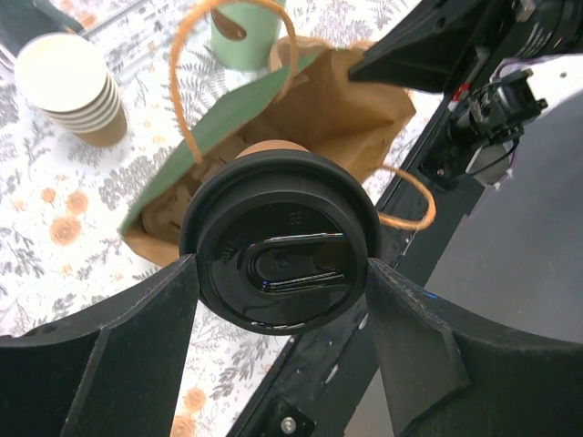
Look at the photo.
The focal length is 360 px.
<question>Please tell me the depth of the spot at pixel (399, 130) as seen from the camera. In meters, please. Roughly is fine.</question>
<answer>0.34</answer>
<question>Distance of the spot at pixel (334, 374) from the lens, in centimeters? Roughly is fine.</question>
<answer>50</answer>
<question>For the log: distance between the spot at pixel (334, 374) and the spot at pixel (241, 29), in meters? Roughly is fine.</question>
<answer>0.49</answer>
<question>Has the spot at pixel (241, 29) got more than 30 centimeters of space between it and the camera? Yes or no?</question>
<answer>yes</answer>
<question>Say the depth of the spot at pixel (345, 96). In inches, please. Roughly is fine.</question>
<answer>13</answer>
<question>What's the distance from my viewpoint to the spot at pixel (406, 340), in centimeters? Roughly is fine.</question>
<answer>10</answer>
